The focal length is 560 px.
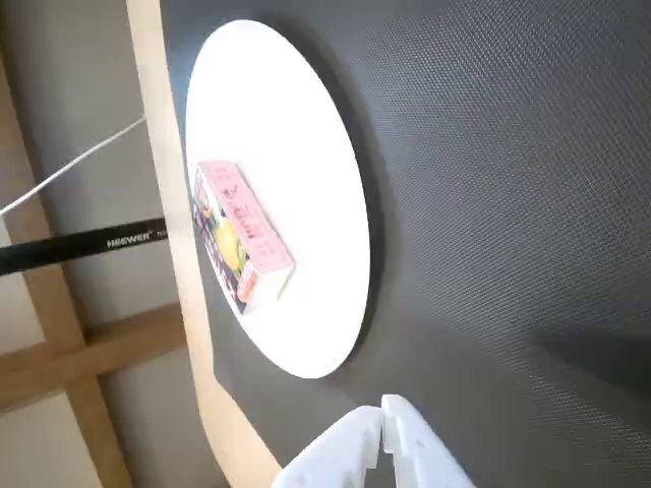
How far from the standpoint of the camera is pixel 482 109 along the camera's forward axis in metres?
0.14

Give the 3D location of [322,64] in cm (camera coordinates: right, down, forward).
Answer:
(-1.5, -6.2, 18.9)

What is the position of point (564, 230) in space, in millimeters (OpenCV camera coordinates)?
(50, -3, 134)

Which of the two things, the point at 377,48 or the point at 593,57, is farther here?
the point at 377,48

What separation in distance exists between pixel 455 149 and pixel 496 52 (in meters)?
0.03

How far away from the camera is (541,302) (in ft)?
0.48

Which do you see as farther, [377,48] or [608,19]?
[377,48]

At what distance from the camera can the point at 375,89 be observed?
0.17m

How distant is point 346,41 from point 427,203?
0.202 ft

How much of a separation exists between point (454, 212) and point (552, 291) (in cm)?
3.9

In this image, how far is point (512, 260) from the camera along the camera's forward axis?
0.496 feet

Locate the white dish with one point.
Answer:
(306,153)

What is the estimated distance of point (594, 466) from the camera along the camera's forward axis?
0.458 feet

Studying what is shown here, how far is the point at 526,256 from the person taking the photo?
147 millimetres

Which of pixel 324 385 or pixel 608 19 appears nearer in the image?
pixel 608 19

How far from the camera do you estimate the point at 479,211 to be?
156mm

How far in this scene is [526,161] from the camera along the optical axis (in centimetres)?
13.8

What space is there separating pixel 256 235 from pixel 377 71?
0.359ft
